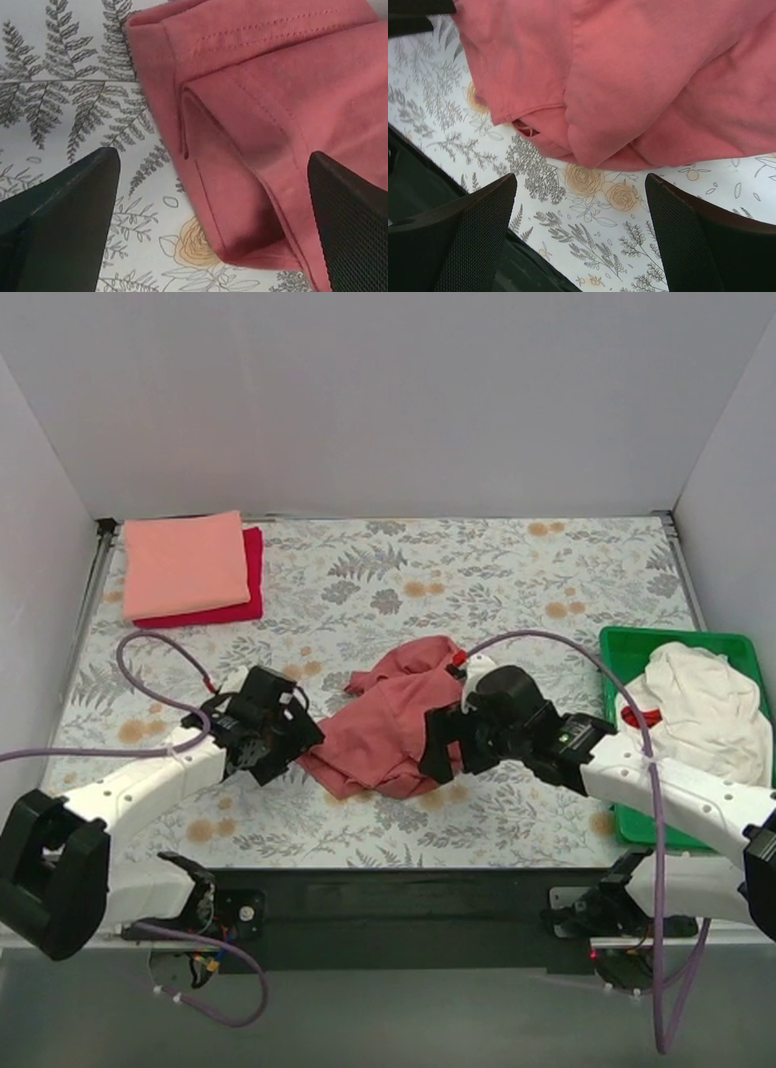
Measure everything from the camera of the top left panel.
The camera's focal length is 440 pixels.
Input: If I'm looking through this camera, how far away is the shirt near x=245, y=158 (mm)?
Output: 156
Input: Now find how far the spot at pixel x=264, y=102 is from the shirt near x=245, y=158. I need it in mm.
Output: 21
Input: Determine whether the spot at pixel x=131, y=265 is located at a distance greater than 120 millimetres from the camera.
Output: yes
Input: Estimate how far from the lens the spot at pixel x=71, y=12 is. I need it in mm.
Output: 139
